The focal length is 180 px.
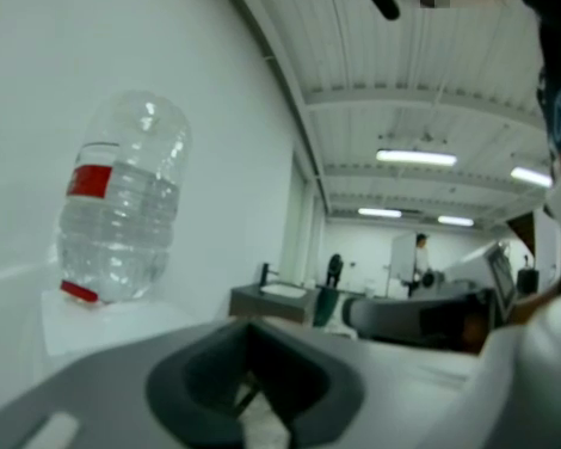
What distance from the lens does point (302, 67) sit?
5.315 feet

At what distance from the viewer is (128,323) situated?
224 mm

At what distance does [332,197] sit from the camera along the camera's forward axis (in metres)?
5.294

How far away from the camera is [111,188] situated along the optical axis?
0.222 m

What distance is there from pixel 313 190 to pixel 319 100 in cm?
212.8

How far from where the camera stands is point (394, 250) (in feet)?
12.310

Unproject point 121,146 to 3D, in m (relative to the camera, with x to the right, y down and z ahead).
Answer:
(-0.281, -0.147, 0.233)

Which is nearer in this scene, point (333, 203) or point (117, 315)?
point (117, 315)

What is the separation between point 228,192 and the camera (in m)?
1.020

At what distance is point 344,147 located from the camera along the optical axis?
9.977 feet

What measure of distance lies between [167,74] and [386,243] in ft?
20.746

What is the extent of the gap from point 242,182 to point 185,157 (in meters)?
0.780

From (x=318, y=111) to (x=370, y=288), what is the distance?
204.63 inches

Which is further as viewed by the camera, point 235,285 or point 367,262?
point 367,262

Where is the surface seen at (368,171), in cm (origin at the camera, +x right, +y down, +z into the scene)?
(179.8, -106.8, 351.8)

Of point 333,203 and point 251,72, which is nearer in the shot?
point 251,72

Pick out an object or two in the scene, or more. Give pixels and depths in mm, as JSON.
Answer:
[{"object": "bottle", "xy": [121, 204], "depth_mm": 236}]

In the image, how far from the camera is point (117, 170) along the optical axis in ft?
0.750
